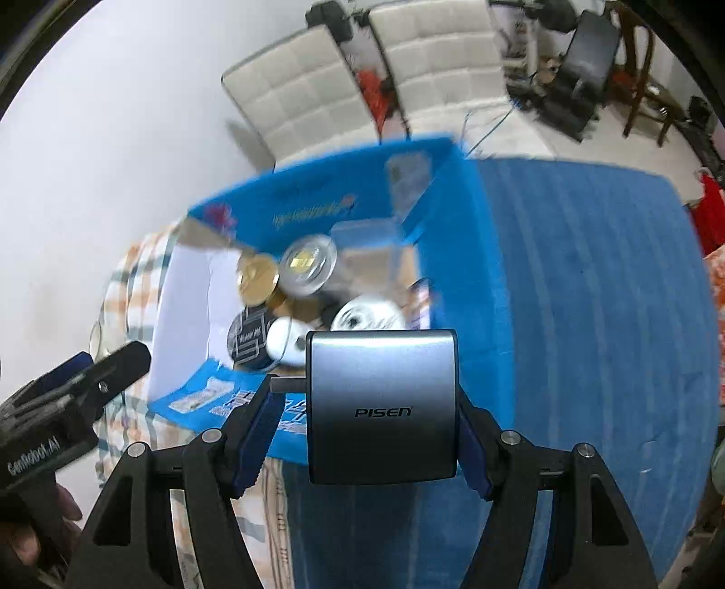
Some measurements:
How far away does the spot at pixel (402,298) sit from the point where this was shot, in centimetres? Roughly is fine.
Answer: about 27 cm
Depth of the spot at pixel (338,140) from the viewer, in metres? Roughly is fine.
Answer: about 0.84 m
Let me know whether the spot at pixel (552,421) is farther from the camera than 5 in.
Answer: yes
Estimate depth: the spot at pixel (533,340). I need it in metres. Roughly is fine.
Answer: about 0.23 m
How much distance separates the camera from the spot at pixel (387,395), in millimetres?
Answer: about 87 mm
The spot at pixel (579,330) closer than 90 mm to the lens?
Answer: no
